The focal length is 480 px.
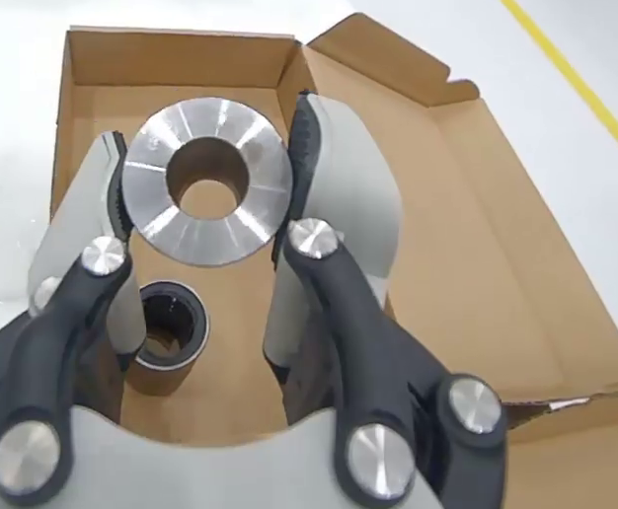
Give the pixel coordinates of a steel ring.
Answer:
(241, 223)

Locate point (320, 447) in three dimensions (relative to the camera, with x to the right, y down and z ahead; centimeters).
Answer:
(0.1, 2.5, 6.9)

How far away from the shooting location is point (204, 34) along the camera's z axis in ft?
1.27

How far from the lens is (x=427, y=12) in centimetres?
176.5

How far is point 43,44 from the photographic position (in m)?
0.41

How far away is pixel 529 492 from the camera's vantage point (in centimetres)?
32.7

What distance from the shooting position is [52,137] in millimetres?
374

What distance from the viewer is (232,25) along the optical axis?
1.640 ft

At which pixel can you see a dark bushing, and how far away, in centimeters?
[171, 334], 30.2 centimeters

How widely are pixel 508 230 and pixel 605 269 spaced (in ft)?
3.55

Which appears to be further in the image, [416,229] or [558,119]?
[558,119]

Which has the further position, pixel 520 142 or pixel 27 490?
pixel 520 142

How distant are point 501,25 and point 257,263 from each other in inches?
76.59

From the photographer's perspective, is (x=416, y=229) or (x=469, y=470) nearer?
(x=469, y=470)

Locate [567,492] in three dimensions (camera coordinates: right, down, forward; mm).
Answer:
(157, 145, 351)

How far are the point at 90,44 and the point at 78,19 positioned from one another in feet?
0.39

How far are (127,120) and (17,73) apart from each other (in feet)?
0.40

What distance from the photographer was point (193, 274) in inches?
14.32

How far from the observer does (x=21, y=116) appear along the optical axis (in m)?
0.37
